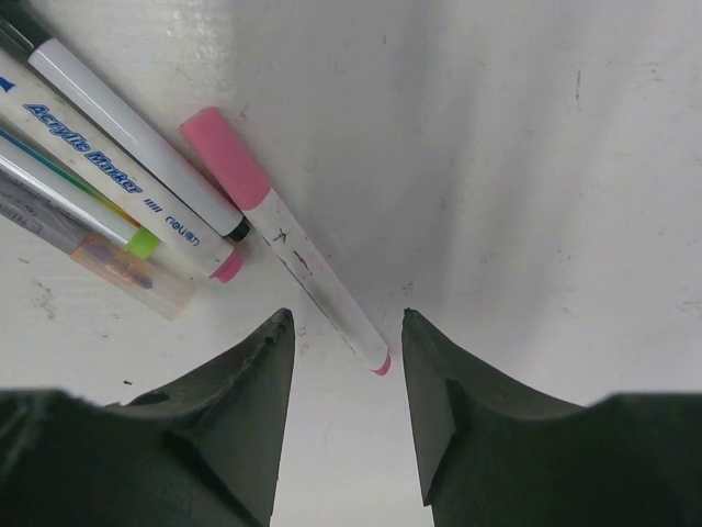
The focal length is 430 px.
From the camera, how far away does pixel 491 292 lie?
0.178 m

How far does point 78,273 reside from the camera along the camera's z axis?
147 mm

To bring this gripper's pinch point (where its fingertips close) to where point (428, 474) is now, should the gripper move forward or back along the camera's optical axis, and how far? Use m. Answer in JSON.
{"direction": "back", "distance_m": 0.050}

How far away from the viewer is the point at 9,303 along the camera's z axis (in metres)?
0.150

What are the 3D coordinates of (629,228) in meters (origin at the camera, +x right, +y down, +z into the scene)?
(0.112, -0.015, 0.171)

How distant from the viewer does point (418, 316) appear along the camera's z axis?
13.2 centimetres

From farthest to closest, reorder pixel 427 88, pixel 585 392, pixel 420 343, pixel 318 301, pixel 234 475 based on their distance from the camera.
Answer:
pixel 585 392, pixel 318 301, pixel 427 88, pixel 420 343, pixel 234 475

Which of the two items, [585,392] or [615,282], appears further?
[585,392]

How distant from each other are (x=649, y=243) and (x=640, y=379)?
0.091 metres

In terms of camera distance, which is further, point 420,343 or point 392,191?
point 392,191

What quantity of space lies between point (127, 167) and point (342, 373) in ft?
0.393

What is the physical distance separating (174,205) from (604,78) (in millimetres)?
142

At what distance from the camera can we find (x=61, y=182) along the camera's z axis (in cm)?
12.3

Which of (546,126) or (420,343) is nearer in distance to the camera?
(420,343)

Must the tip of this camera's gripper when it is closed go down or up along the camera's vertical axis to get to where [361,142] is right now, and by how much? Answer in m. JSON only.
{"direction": "up", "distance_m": 0.057}

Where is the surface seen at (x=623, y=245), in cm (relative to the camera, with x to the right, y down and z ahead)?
(11.2, -0.9, 17.5)

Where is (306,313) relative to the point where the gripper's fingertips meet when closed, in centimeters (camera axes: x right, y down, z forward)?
(-1.7, 0.1, 2.1)

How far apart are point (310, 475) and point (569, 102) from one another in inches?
8.37

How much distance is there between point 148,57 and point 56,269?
8.0cm

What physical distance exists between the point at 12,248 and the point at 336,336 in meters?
0.118

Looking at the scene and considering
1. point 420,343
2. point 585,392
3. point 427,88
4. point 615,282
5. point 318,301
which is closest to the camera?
point 420,343

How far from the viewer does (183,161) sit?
5.02 inches

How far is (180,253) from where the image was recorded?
0.136 meters

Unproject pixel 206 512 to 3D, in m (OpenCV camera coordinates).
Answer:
(-0.023, 0.039, 0.068)

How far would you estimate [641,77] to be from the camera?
0.138m

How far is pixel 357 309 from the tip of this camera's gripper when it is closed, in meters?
0.020

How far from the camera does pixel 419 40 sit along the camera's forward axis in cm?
12.3
